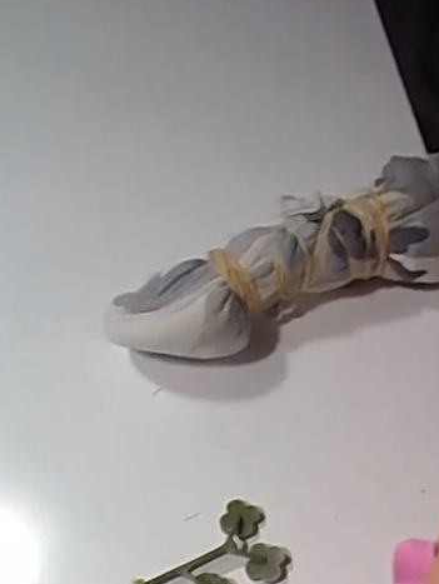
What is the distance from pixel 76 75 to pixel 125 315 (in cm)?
53.5

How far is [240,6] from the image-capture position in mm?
706

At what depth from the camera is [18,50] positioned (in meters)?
0.742

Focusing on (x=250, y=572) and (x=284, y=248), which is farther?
(x=284, y=248)

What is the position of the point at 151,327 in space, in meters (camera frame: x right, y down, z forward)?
(-0.024, 0.014, 0.272)

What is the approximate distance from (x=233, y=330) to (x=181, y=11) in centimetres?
47.8

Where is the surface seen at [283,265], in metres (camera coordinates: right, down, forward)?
(0.025, -0.009, 0.281)

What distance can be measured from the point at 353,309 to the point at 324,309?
12 millimetres

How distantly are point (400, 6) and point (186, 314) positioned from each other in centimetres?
59.6

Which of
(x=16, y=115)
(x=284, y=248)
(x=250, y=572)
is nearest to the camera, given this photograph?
(x=250, y=572)

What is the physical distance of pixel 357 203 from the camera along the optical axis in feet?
0.969

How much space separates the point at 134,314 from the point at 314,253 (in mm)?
72

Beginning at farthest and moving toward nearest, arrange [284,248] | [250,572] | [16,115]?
1. [16,115]
2. [284,248]
3. [250,572]

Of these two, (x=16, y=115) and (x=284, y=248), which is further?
(x=16, y=115)

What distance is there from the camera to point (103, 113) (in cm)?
81.8

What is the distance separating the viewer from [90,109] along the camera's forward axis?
31.85 inches

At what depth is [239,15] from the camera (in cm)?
72.3

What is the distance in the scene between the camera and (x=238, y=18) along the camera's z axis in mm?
724

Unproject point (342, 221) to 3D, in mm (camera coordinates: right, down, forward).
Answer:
(48, -26, 284)

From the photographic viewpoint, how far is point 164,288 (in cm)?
28.4

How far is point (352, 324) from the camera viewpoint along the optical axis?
30.3 cm

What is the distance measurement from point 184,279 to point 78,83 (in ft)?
1.766
